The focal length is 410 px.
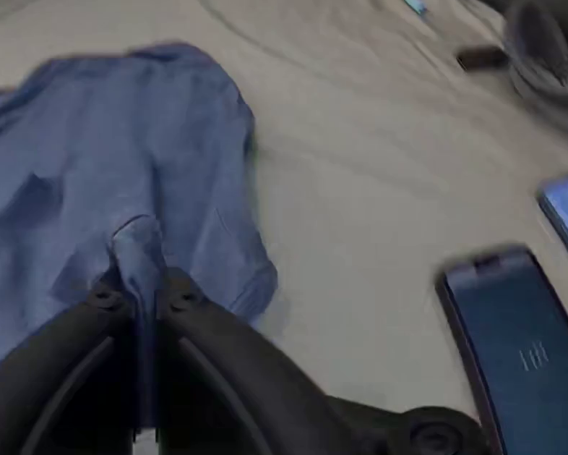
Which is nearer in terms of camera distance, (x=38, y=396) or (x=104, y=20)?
(x=38, y=396)

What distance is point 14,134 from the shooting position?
353mm

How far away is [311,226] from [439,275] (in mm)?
101

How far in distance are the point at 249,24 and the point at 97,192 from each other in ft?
1.237

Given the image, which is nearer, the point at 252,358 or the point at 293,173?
the point at 252,358

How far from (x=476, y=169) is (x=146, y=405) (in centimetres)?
33.5

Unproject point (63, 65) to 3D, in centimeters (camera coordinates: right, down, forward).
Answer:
(-26.9, -19.6, 42.8)

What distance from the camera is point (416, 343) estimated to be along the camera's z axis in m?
0.257

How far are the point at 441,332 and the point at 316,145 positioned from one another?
0.642 ft

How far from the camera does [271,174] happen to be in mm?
350

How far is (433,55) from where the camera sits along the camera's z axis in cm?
46.7

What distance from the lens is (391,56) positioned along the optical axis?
469 millimetres

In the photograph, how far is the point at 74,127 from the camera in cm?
35.3

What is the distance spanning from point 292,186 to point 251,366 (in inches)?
10.65

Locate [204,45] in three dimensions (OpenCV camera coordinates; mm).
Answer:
(-100, -241, 507)

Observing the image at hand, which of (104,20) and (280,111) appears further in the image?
(104,20)

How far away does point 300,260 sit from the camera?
297mm

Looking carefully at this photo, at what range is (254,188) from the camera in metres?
0.340

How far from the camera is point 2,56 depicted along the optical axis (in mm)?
538

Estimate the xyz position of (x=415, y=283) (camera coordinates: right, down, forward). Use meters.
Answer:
(0.091, 0.041, 0.284)

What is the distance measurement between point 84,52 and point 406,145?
47.2 centimetres

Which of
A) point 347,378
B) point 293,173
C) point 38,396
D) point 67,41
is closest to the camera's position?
point 38,396

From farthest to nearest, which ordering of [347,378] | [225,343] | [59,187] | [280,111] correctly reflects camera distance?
[280,111] > [59,187] > [347,378] > [225,343]
